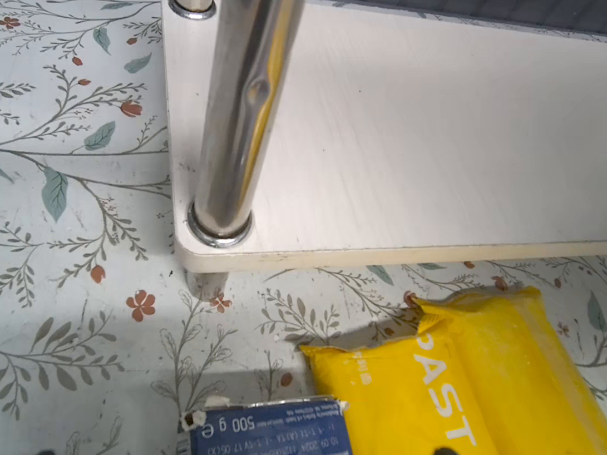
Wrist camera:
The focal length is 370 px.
Where along the depth axis is the chrome leg near (247, 96), counting from the camera? In metres, please. Digits only.
0.110
Estimate the extra distance from the camera to the surface at (569, 269) compared with the surface at (49, 407). In metres, please. Digits only.
0.172
Depth reading at the surface at (346, 194)? In metres, please. Digits only.
0.203
Depth estimate for the surface at (605, 305), please. In metres, please. Digits only.
0.320
Find the depth of the surface at (147, 108). In metres, please. Digits only.
0.276
Give me the range from the camera to the surface at (395, 26). In metres, please. Digits only.
0.310
